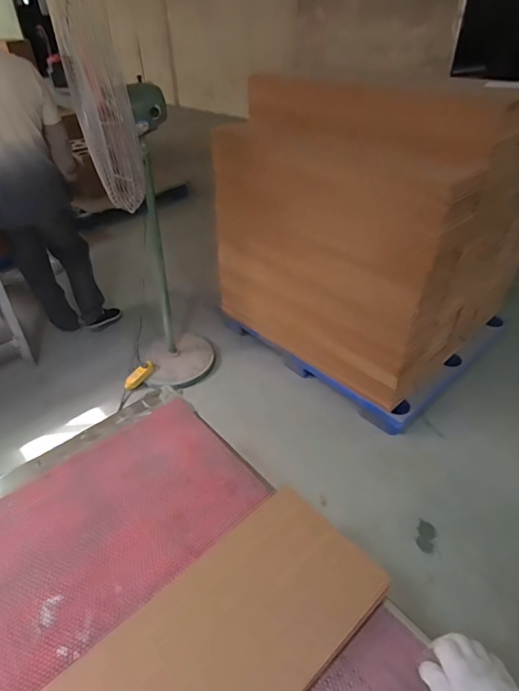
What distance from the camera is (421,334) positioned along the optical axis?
5.215 ft

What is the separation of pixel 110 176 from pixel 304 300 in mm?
846

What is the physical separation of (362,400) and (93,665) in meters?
1.49

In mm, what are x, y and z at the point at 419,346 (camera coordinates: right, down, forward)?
(613, 5, 1640)

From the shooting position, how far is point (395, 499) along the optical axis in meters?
1.59

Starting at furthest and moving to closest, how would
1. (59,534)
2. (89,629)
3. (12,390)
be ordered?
(12,390)
(59,534)
(89,629)

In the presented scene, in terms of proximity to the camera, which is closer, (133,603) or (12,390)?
(133,603)

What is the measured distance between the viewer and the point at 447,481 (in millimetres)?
1738

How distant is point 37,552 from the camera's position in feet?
2.22

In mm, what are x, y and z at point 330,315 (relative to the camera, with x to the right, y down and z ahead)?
(284, -121, 1705)

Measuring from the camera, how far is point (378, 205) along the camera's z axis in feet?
4.53

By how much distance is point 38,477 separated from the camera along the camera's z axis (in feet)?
2.59

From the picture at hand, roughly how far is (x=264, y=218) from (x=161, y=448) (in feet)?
3.67

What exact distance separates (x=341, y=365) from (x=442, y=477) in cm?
60.5

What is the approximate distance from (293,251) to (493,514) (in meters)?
1.28

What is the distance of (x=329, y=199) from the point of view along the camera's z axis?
1.50 m

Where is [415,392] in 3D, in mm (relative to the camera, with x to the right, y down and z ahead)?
(651, 196, 1790)

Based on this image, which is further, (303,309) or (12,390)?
(12,390)

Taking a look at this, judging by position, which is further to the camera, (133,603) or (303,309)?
(303,309)

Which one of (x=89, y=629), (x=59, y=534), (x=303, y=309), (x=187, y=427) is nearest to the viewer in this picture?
(x=89, y=629)

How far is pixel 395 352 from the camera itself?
160.5 centimetres

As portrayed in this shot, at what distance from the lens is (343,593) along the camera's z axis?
560mm

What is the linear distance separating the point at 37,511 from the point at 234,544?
38.6cm
